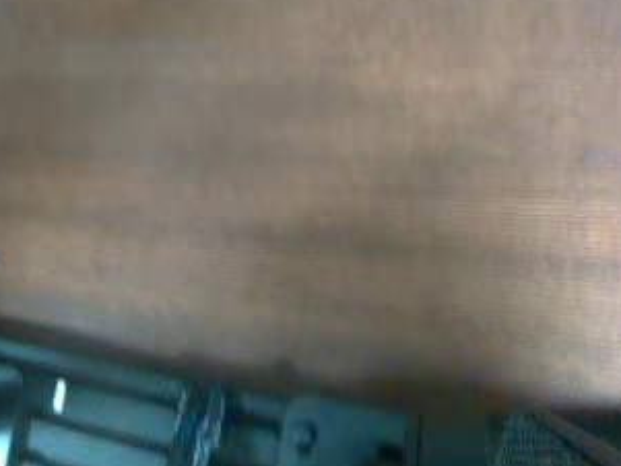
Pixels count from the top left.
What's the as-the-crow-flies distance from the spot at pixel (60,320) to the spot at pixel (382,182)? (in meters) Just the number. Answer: 0.176
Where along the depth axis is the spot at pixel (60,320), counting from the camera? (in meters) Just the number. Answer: 0.334
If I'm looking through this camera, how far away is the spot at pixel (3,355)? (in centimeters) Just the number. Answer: 31.5
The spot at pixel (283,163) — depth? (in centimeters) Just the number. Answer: 31.8
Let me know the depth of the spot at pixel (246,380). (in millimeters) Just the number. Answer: 304
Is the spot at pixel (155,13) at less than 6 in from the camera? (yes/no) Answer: no
